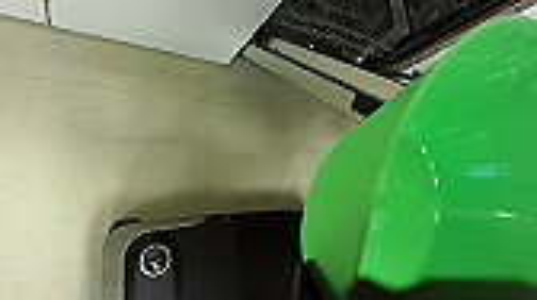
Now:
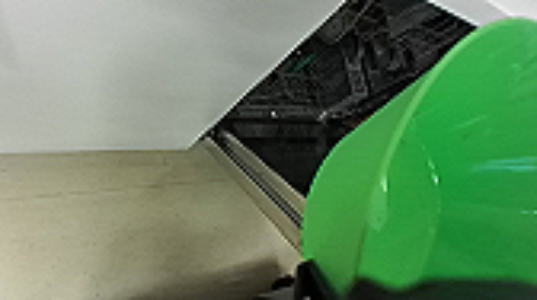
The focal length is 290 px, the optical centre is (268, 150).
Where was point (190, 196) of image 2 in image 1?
[222, 116]
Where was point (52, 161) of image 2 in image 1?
[98, 56]
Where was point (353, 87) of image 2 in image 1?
[395, 21]
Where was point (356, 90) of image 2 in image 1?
[398, 25]
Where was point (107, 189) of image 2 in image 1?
[145, 93]
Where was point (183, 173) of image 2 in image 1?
[217, 94]
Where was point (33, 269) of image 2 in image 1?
[74, 149]
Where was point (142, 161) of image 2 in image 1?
[179, 74]
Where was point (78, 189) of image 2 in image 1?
[119, 87]
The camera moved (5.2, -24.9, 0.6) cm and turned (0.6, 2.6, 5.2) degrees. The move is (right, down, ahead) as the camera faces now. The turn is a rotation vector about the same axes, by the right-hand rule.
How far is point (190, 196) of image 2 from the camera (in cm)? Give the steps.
In image 1: (222, 116)
Lens distortion: small
With the camera's turn undone = (222, 116) rotated by (-0.6, -2.6, -5.2) degrees = (206, 124)
Parallax in y = 124 − 196 = -72 px
Pixels from centre = 124 − 150 = -26 px
Depth = (focal length × move down − pixels from centre × move ahead) / parallax = (290 × (-24.9) − (-26) × 0.6) / (-72) = (-7221 − (-15.6)) / (-72) = -7205.4 / (-72) = 100.1 cm
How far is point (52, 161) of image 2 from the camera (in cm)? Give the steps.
In image 1: (98, 56)
Lens distortion: small
With the camera's turn undone = (98, 56) rotated by (-0.6, -2.6, -5.2) degrees = (72, 73)
Parallax in y = 73 − 161 = -88 px
Pixels from centre = 73 − 150 = -77 px
Depth = (focal length × move down − pixels from centre × move ahead) / parallax = (290 × (-24.9) − (-77) × 0.6) / (-88) = (-7221 − (-46.2)) / (-88) = -7174.8 / (-88) = 81.5 cm
